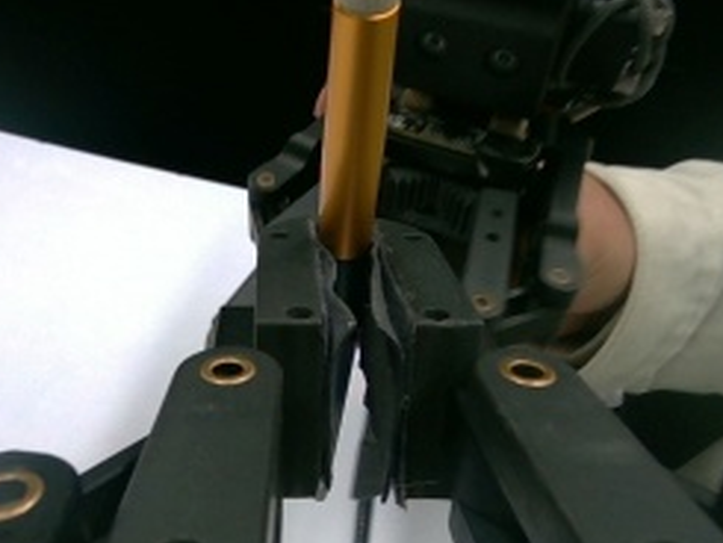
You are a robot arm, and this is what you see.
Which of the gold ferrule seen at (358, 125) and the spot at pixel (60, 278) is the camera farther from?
The spot at pixel (60, 278) is more distant.
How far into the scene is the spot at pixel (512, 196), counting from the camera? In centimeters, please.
About 17.7cm from the camera.
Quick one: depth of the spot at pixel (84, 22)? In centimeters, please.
Around 89.4cm.
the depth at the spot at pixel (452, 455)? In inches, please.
Roughly 3.5in.
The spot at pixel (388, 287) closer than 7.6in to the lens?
Yes
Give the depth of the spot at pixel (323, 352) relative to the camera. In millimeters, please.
Somewhere near 86mm.
